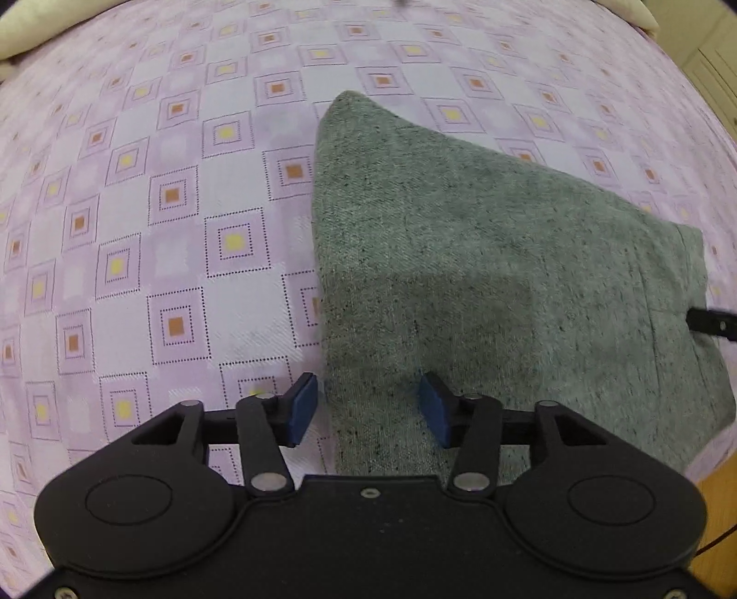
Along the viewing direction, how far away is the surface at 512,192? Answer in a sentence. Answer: The picture puts the surface at 512,192 at a depth of 182mm.
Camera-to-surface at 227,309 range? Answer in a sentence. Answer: The depth of the surface at 227,309 is 158mm.
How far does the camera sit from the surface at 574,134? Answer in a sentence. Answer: The depth at the surface at 574,134 is 218mm.
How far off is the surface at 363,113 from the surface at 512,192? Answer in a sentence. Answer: The distance separating the surface at 512,192 and the surface at 363,113 is roughly 103mm.
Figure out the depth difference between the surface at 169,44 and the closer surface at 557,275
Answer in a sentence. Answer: Behind the surface at 557,275, at a greater camera distance, sits the surface at 169,44, by 52mm.
